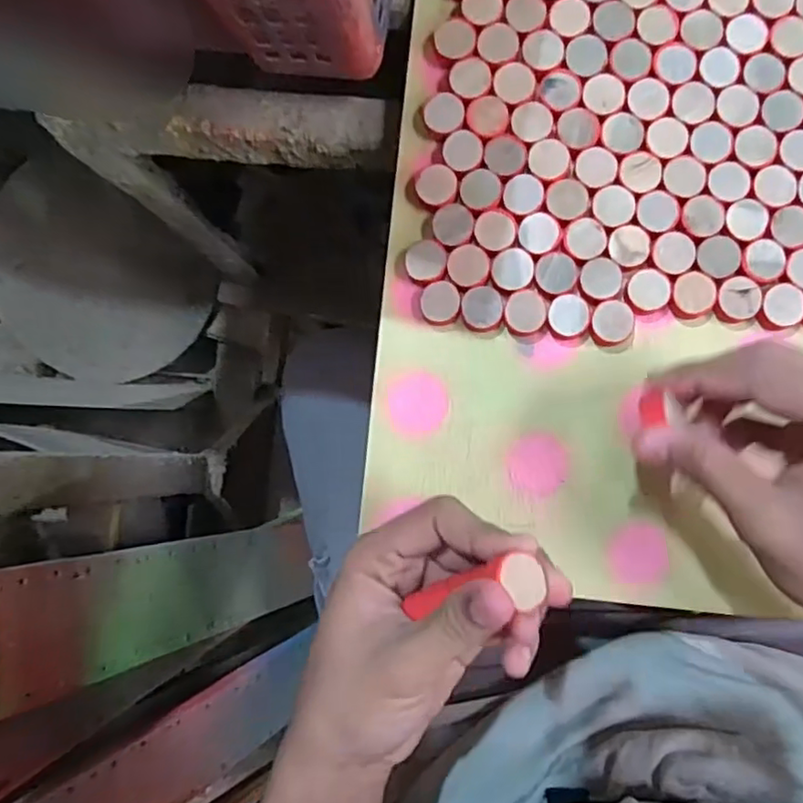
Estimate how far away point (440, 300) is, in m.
0.32
